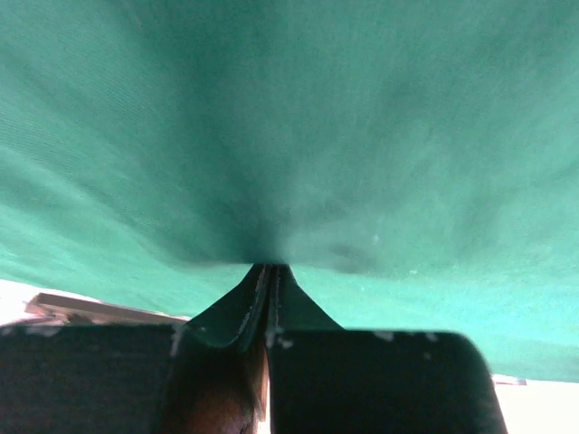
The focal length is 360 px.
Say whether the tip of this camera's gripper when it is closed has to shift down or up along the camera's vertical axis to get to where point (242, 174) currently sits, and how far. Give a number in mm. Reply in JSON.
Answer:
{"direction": "up", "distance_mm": 29}

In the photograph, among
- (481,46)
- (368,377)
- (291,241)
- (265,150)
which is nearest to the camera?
(368,377)

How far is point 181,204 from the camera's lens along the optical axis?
10.6cm

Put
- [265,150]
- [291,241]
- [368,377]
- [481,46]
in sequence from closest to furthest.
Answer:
1. [368,377]
2. [481,46]
3. [265,150]
4. [291,241]

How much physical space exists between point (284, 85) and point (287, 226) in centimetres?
5.5

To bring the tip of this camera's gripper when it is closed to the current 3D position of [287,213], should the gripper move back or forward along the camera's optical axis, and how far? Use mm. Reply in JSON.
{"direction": "back", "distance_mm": 45}

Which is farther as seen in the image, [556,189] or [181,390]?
[556,189]

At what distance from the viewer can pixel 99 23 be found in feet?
0.182

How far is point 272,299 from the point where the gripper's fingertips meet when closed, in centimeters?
5.4

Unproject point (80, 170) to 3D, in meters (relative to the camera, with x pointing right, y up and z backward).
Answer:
(-0.055, 0.014, -0.095)

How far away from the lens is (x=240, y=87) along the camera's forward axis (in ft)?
0.213

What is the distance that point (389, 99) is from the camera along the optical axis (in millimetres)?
64

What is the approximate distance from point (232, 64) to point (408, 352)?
5.2 centimetres

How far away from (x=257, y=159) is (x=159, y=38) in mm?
33

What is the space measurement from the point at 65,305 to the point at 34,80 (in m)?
0.261

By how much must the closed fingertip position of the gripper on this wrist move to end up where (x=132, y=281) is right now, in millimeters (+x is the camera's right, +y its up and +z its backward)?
(-76, -14, -35)

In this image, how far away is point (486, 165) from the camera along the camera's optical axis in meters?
0.078

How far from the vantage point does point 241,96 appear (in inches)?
2.63

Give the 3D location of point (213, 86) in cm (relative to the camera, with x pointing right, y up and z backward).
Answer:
(-1.4, 2.5, -6.5)

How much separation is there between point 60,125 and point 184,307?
0.165m

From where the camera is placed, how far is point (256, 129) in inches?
2.93

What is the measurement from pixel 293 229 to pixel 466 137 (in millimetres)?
57

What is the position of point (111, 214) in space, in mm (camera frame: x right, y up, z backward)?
(-58, 2, -116)

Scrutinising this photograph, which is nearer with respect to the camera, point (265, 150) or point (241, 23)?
point (241, 23)

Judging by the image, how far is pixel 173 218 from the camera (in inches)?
4.52

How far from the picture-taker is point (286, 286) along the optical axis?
0.105m

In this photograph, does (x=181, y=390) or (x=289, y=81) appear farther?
(x=289, y=81)
